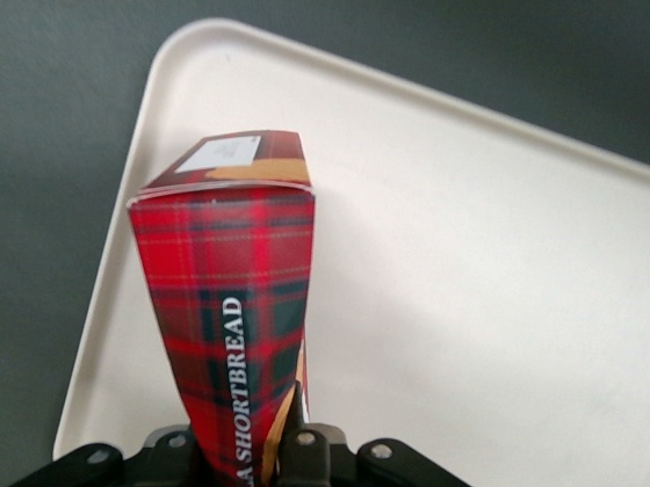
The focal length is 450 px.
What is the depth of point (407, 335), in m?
0.255
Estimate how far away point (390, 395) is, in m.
0.259
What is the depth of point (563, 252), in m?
0.257
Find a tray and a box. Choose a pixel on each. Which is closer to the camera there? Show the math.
Tray: pixel (478, 318), depth: about 25.8 cm
Box: pixel (223, 223), depth: about 9.1 cm
Compare the depths: 9.1 < 25.8
Closer: box
